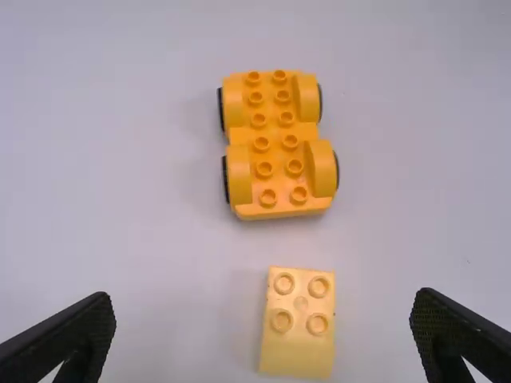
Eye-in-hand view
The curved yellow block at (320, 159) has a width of 1.5 centimetres.
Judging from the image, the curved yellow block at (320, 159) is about 2.9 centimetres long.
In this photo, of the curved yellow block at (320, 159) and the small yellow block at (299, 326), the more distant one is the curved yellow block.
